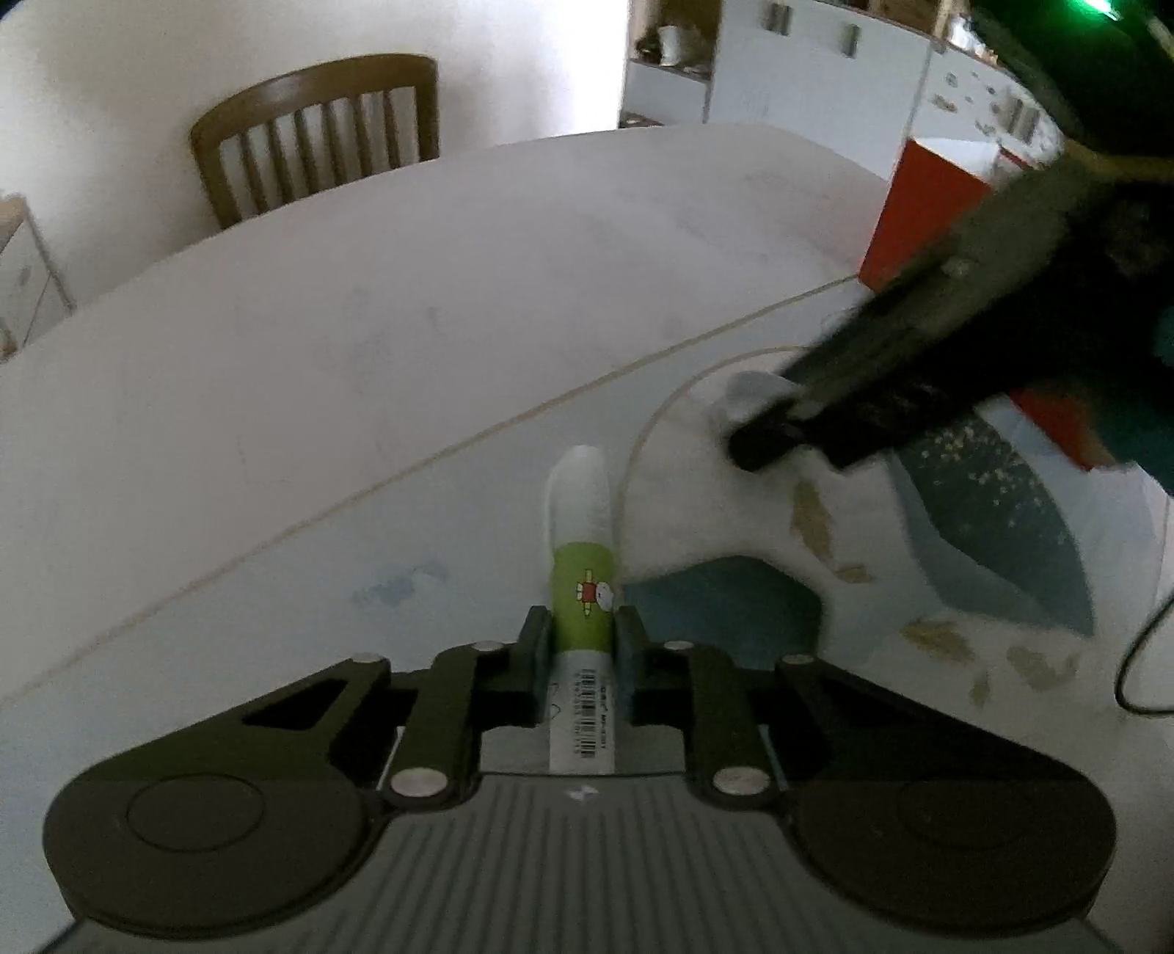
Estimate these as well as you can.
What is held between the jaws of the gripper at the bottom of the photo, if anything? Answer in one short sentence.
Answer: It is holding a slim white pen-like object with a green band and a barcode.
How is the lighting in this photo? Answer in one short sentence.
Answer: The lighting is rather dim, with the wall in the background brighter than the foreground.
How long would a straight line from the red box located at x=925, y=212 to the green cartoon label located at x=582, y=565 be (inches)? Digits only.
Answer: 10.9
The green cartoon label located at x=582, y=565 — how wide is it in reality (inches)? Digits only.
Answer: 0.6
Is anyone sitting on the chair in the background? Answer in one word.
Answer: No
Say the depth of the red box located at x=925, y=212. Use inches. Digits only.
Answer: 9.3
